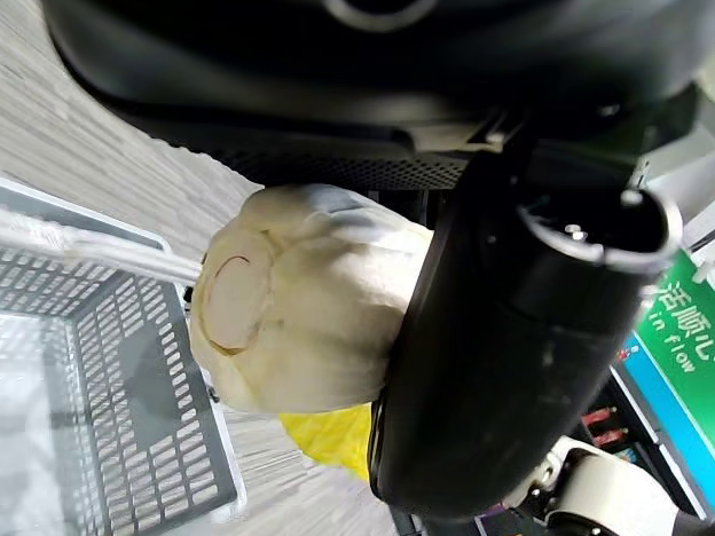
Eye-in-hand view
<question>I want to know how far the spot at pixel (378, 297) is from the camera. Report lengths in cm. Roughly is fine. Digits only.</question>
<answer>8</answer>
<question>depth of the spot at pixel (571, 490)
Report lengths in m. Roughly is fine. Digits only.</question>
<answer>0.23</answer>
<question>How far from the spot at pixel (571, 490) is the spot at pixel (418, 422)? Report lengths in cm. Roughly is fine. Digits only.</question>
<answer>24</answer>
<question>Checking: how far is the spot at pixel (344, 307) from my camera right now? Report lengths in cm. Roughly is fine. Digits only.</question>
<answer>8</answer>
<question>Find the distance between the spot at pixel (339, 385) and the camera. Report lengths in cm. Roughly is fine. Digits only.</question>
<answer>8</answer>
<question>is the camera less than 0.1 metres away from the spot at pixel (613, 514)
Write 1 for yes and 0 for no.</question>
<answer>0</answer>
